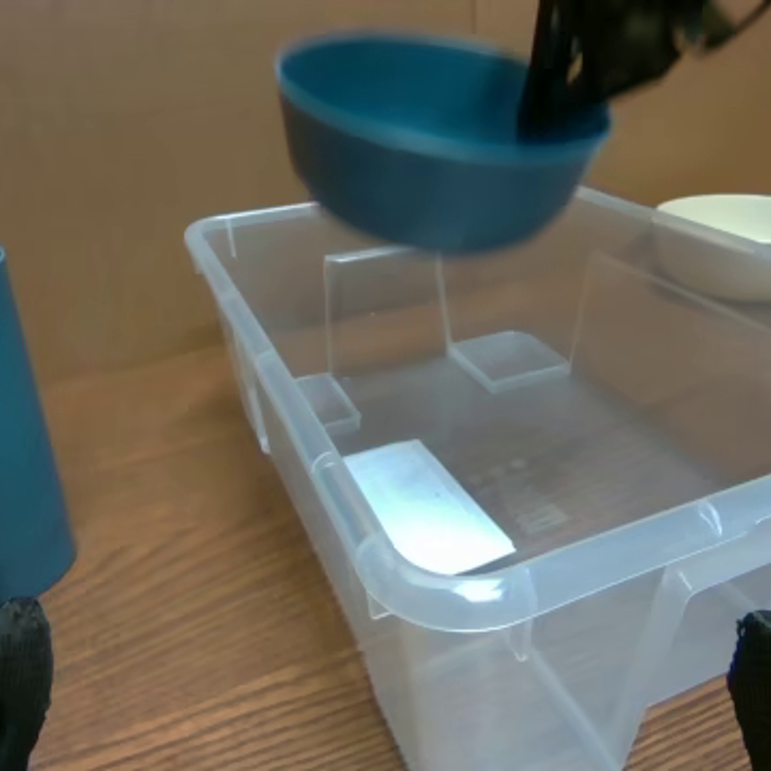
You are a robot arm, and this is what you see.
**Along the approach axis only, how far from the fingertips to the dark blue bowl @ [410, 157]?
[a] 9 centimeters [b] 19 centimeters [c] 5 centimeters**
b

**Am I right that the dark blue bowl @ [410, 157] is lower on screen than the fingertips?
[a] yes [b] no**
b

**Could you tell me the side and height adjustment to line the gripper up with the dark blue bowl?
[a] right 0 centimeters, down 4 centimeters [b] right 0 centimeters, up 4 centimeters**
b

